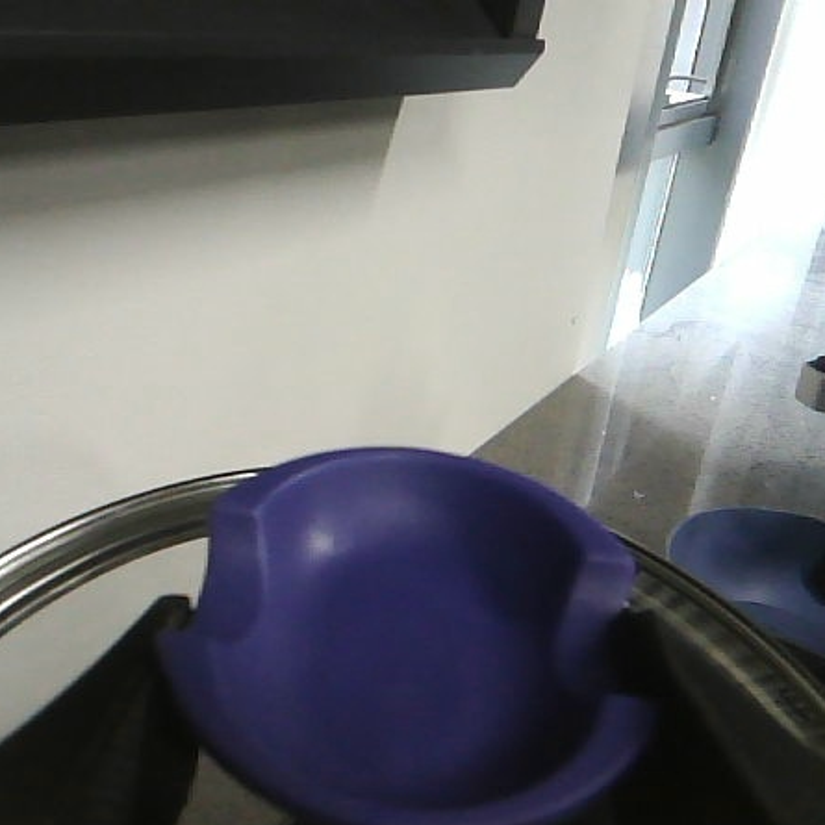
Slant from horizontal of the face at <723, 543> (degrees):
59
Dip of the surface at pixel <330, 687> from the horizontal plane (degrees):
12
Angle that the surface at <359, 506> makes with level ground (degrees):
48
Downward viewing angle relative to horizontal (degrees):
27
